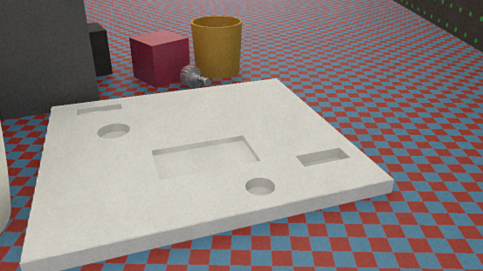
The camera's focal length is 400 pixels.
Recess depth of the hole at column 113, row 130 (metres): 0.006 metres
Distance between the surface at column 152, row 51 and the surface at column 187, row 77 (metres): 0.038 metres
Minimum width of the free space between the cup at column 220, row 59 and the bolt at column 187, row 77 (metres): 0.013 metres
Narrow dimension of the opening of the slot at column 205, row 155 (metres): 0.034 metres
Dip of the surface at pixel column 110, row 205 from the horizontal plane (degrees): 0 degrees
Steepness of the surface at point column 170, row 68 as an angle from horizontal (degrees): 90 degrees
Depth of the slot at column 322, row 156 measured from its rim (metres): 0.007 metres
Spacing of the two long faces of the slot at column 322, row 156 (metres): 0.013 metres
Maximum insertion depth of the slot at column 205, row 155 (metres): 0.004 metres
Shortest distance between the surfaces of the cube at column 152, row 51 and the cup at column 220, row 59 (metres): 0.007 metres
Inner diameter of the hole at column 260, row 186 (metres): 0.016 metres
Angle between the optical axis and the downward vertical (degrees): 61 degrees
